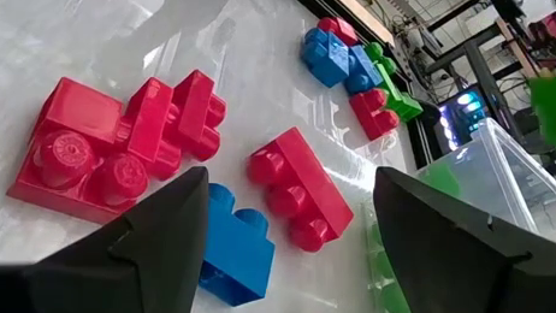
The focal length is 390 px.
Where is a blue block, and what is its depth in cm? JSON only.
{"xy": [238, 247], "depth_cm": 24.3}
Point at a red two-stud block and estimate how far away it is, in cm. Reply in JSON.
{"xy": [100, 148], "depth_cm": 22.2}
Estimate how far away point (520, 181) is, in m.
0.391
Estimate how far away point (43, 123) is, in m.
0.205
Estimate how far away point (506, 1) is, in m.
3.346
